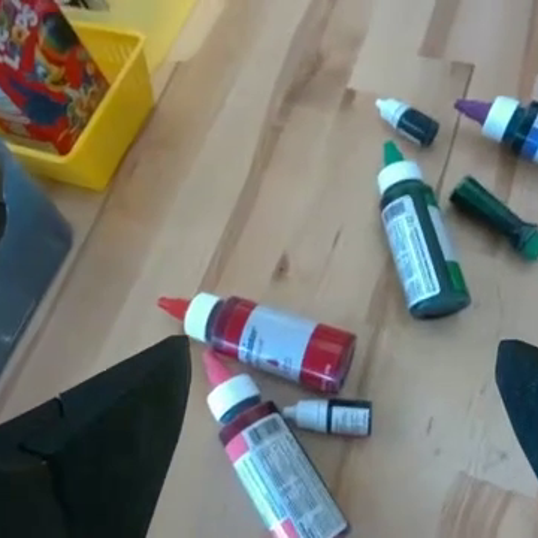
- Up or down in image to aim the fingers at the tiny dark-capped vial at 326,416: Down
